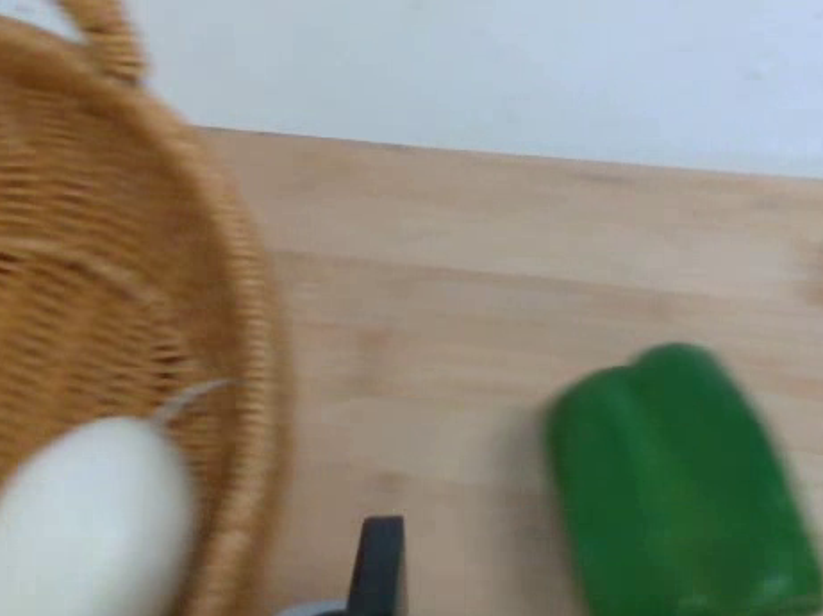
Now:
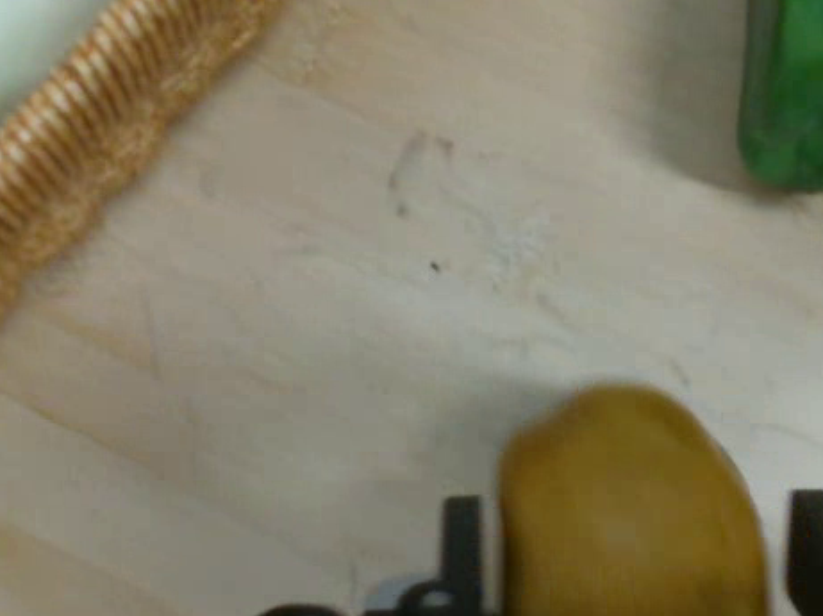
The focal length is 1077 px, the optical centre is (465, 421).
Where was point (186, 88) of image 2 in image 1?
out of view
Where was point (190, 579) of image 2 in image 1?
out of view
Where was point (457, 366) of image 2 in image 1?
out of view
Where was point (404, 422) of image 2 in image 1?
out of view
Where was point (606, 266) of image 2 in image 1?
out of view
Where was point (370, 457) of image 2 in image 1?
out of view
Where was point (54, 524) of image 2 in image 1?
out of view
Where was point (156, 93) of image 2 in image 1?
out of view
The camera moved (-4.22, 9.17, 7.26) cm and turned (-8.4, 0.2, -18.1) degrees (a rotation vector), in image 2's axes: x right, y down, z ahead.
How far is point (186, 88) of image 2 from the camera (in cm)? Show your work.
Same point in image 1: out of view, so can't triangulate
Depth ≈ 24.0 cm
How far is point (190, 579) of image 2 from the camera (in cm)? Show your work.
Same point in image 1: out of view, so can't triangulate
Depth ≈ 24.0 cm
